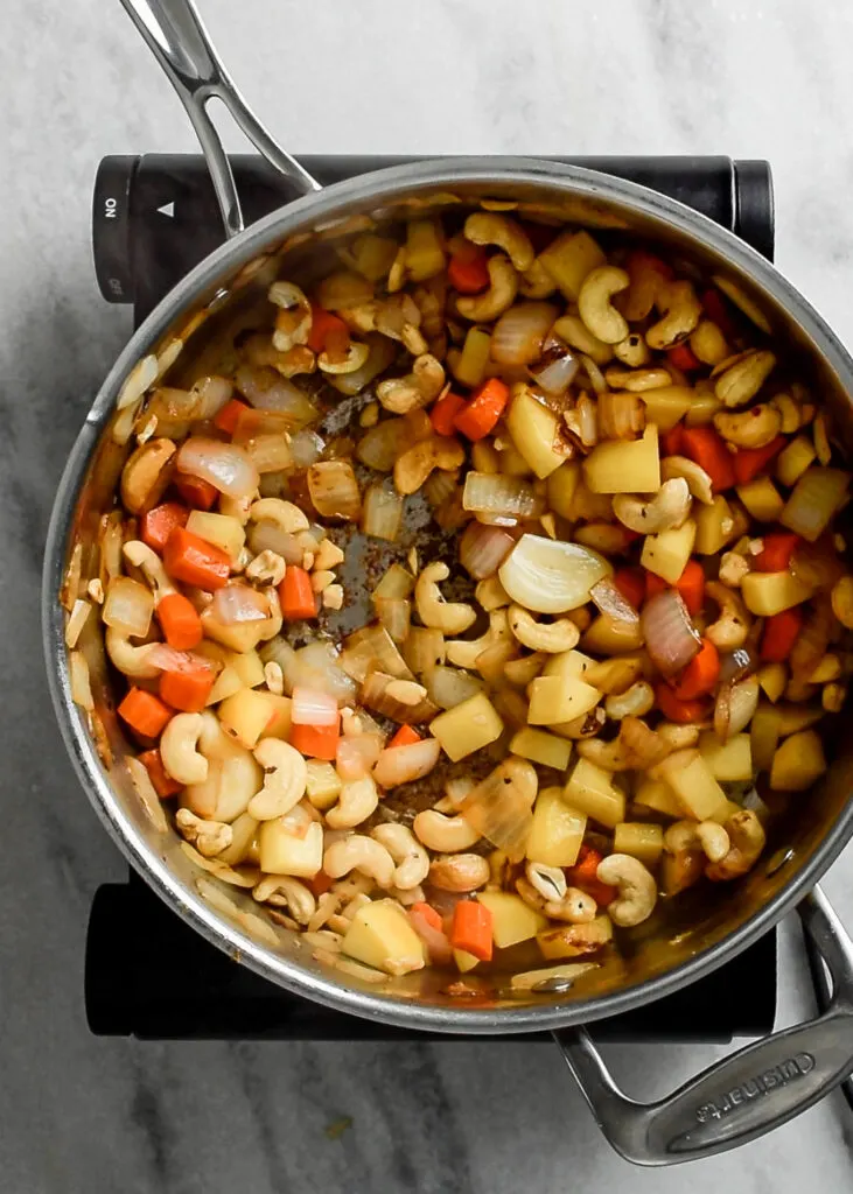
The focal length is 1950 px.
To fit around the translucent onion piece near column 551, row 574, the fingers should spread 25mm.
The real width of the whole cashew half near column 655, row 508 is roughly 12mm.
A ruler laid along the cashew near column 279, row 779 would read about 26mm.
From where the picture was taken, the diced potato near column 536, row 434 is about 648mm away.
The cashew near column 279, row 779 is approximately 14mm in width.
